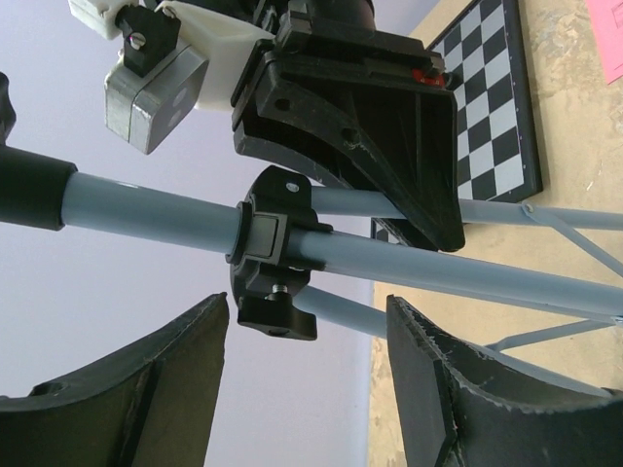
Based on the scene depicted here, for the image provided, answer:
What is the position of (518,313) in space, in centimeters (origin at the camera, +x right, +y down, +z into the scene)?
(21.2, 8.2, 41.7)

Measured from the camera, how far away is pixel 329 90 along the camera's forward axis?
18.9 centimetres

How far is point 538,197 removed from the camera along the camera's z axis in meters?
0.42

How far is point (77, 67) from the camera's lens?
2.022 ft

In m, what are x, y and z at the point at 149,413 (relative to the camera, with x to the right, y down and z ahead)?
(-0.032, 0.036, 0.083)

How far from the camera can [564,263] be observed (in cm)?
38.1

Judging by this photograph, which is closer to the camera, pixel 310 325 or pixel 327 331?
pixel 310 325

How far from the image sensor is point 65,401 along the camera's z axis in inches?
2.53

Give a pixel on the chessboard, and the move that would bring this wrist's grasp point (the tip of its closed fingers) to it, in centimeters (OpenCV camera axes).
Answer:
[489, 107], offset (21.3, -17.6, 34.0)

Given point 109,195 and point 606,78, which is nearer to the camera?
point 109,195

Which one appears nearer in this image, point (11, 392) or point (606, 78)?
point (606, 78)

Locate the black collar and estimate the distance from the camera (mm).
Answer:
(270,253), 148 mm

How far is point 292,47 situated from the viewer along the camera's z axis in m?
0.18

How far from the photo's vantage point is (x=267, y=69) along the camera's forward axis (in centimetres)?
17.7

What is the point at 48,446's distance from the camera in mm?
53

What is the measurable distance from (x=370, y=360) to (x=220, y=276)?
267 mm

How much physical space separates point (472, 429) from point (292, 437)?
0.61 meters

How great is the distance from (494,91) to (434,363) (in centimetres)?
48.5

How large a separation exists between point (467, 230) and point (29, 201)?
1.543ft
